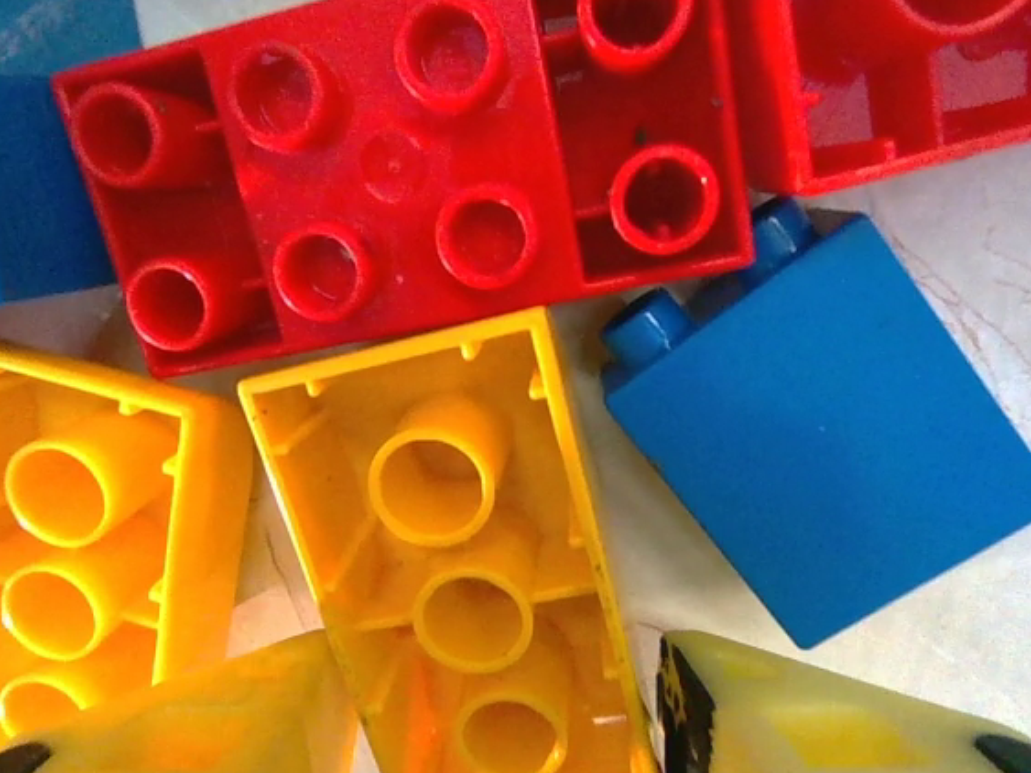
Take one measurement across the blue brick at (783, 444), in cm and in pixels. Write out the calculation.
Real size ≈ 3.1 cm
Opposite edges: (688, 510), (946, 332)
Apparent size = √((946 - 688)² + (510 - 332)²) = 313 px
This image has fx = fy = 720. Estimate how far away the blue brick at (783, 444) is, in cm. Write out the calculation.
Distance = focal length × real size / apparent size = 720 × 3.1 / 313 = 7.1 cm
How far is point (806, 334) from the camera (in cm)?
7.2
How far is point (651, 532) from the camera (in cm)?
9.5
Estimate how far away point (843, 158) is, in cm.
6.2
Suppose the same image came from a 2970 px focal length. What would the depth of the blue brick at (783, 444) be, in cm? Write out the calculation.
Distance = focal length × real size / apparent size = 2970 × 3.1 / 313 = 29.4 cm
